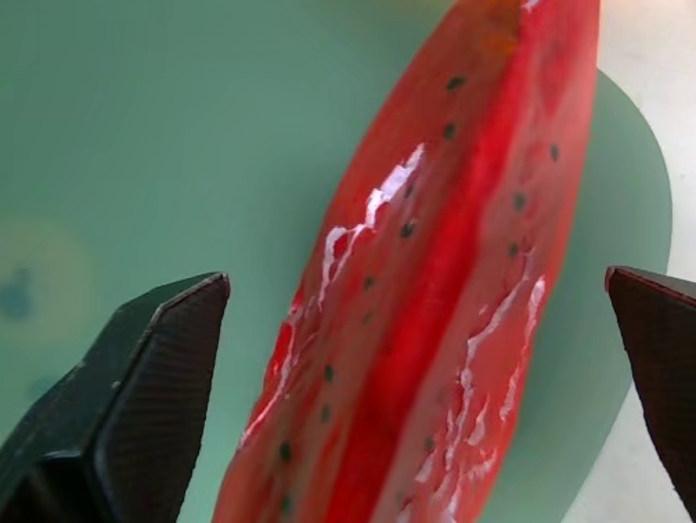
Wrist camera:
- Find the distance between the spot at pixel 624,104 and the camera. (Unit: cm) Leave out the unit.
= 16.6
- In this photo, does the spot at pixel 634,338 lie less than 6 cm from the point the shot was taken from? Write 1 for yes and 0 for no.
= 0
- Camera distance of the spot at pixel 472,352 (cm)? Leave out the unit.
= 8.6
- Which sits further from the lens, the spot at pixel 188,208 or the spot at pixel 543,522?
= spot at pixel 188,208
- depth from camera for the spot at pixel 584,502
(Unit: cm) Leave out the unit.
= 14.0
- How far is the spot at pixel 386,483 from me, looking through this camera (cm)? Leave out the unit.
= 7.2
